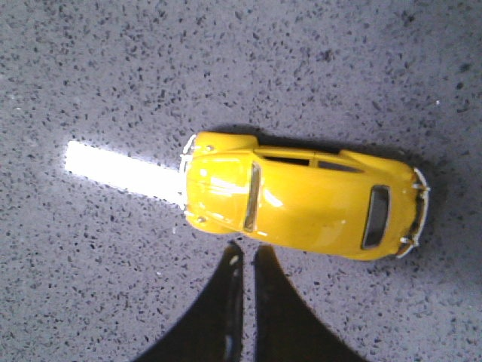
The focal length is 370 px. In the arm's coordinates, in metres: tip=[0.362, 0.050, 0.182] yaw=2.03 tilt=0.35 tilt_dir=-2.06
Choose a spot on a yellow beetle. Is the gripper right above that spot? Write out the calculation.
Yellow beetle: pixel (349, 204)
Going straight down, the gripper lands at: (262, 243)
Gap right in the picture ≈ 0.034 m
Gap up in the picture ≈ 0.017 m
Picture right, in the arm's axes = (cos(yaw), sin(yaw)) = (cos(2.03), sin(2.03)) = (-0.443, 0.896)
Picture up, in the arm's axes = (-sin(yaw), cos(yaw)) = (-0.896, -0.443)
Move = gap right * picture right + gap up * picture up = 0.034 * (-0.443, 0.896) + 0.017 * (-0.896, -0.443) = (-0.030, 0.023) m
New position = tip + move = (0.362, 0.050) + (-0.030, 0.023) = (0.332, 0.073) m
Length of the move = sqrt((-0.030)^2 + 0.023^2) = 0.038 m
Lined up (within 0.02 m)? 0.038 >= 0.02, so no
